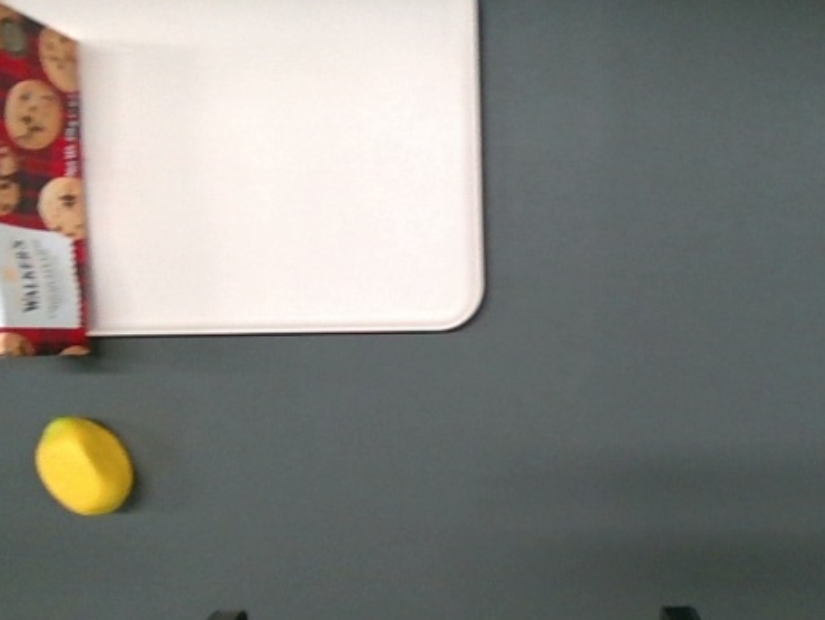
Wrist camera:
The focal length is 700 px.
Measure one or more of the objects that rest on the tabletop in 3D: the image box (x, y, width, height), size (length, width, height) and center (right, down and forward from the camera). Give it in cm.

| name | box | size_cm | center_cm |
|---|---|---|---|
| yellow lemon | [36, 416, 98, 99] | [8.1, 6.0, 3.6] | [-26.3, 12.6, 59.9] |

